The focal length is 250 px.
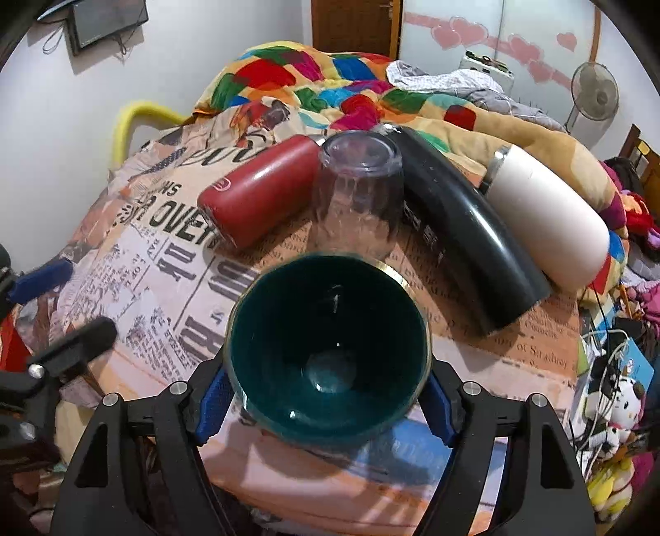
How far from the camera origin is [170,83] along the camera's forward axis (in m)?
0.911

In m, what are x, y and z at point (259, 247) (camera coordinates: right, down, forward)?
(-0.053, -0.022, 0.213)

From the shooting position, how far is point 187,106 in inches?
43.54

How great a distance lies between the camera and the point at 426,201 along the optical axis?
0.167m

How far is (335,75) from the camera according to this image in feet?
2.136

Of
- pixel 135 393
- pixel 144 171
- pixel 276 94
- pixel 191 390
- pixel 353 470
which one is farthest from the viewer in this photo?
pixel 276 94

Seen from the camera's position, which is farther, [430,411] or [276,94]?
[276,94]

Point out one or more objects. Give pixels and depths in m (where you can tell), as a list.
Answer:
- dark teal cup [327, 351]: 0.136 m
- clear glass [356, 193]

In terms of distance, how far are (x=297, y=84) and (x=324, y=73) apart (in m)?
0.169

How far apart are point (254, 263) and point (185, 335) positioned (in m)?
0.082

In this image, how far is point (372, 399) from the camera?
4.07 inches

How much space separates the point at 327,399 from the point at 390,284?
0.069 m

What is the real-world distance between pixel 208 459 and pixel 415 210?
23.6cm

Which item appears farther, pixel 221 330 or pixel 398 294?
pixel 221 330

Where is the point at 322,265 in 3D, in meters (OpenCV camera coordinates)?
(0.000, -0.003, 0.103)

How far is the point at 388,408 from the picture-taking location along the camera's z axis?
8.2 centimetres

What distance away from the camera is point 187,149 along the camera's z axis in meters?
0.509

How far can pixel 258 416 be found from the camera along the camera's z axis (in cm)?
7.0
